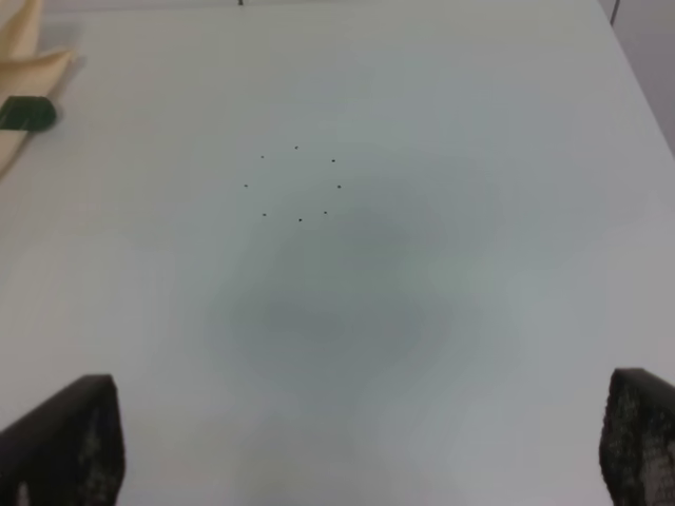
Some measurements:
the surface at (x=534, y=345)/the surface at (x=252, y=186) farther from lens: The surface at (x=252, y=186)
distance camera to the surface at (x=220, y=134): 56.4 cm
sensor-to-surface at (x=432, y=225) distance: 48.1 cm
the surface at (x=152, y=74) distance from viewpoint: 62.8 cm
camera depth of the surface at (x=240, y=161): 53.9 cm
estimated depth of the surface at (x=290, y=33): 66.0 cm
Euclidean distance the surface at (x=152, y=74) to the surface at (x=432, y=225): 33.1 cm
